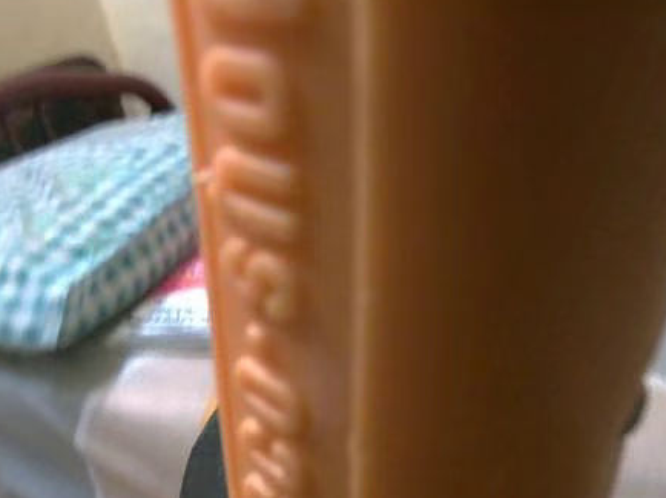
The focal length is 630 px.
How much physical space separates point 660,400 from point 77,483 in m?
0.518

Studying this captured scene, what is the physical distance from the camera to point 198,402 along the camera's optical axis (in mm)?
509

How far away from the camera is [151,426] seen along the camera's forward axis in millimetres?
517

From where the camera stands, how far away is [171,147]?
0.787 metres

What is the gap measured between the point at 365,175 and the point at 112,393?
0.549m

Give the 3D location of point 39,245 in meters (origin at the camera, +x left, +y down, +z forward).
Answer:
(0.276, -0.003, 0.574)

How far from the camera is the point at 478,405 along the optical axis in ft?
0.175

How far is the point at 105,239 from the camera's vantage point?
60.7cm

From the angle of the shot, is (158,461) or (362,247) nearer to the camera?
(362,247)

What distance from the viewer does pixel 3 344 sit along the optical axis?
0.531m

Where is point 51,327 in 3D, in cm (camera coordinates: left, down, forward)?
(23.8, 6.6, 51.3)

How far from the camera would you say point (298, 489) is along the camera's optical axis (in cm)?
6.3

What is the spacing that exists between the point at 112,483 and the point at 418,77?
23.98 inches

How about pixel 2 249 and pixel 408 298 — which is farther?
pixel 2 249

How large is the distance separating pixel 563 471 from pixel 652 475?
0.378 metres

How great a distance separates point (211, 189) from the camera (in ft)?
0.188

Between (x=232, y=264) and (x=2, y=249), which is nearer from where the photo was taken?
(x=232, y=264)

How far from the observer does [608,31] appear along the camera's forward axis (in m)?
0.043

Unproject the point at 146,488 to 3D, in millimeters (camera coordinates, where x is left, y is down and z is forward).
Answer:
(168, 216, 545)

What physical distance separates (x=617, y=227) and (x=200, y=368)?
1.685ft

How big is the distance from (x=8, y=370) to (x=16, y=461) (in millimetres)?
116
